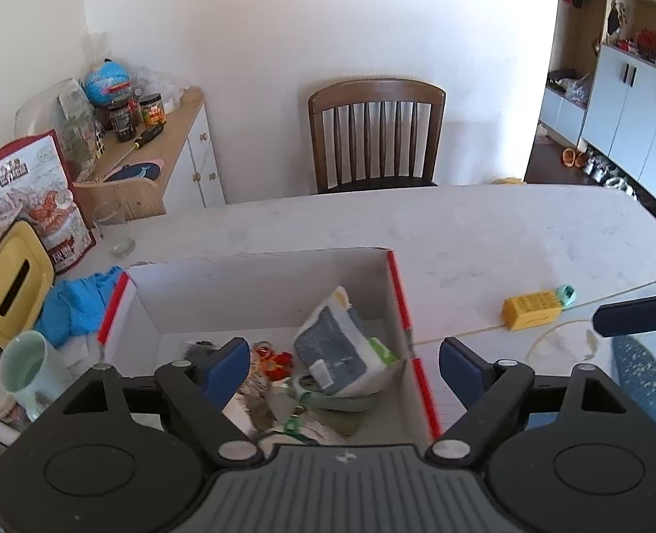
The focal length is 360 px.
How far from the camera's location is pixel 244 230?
0.553 m

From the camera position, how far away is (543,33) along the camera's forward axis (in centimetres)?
98.4

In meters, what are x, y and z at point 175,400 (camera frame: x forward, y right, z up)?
(0.078, -0.037, -0.032)

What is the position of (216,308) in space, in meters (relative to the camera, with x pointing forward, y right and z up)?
(0.389, -0.123, -0.047)

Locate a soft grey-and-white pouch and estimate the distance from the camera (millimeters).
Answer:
(343, 350), 318 millimeters

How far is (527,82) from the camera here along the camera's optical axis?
1136 millimetres

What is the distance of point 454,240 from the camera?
51.6 centimetres

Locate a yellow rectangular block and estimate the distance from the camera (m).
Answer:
(534, 310), 0.376 m

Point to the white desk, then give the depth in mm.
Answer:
[471,234], 527 mm

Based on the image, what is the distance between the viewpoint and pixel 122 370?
0.998 ft

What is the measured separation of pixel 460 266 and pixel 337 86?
774 mm

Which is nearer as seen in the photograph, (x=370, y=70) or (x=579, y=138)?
(x=370, y=70)

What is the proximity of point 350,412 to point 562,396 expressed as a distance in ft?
0.872

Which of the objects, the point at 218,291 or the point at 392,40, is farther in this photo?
the point at 392,40

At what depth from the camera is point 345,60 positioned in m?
1.032

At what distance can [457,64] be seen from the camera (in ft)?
3.527

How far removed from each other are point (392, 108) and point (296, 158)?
37.9 centimetres

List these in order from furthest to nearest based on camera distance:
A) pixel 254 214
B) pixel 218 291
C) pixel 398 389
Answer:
pixel 254 214, pixel 218 291, pixel 398 389

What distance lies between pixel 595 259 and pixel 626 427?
564 mm

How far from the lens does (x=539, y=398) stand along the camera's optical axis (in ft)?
0.263
